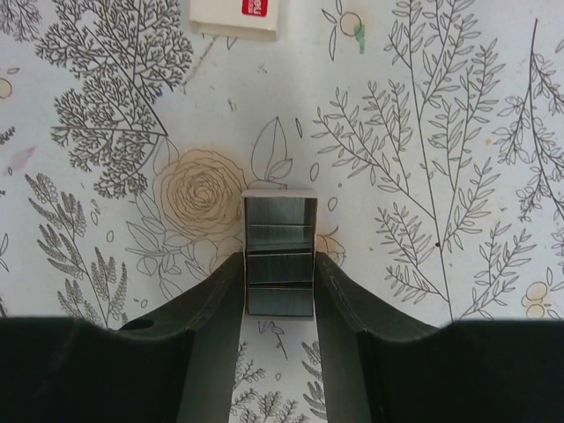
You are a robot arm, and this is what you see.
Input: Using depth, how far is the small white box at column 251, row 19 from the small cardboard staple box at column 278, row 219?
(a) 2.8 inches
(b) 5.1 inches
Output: (a)
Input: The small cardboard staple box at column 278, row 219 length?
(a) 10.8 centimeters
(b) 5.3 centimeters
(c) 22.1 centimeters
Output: (b)
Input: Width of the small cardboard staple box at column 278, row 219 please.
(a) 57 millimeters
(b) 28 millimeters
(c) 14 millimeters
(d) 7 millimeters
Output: (b)
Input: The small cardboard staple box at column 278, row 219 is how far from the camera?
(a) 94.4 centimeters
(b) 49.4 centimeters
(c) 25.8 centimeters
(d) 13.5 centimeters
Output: (d)
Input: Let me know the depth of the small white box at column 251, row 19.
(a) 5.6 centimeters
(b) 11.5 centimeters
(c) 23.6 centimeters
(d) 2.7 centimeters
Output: (b)
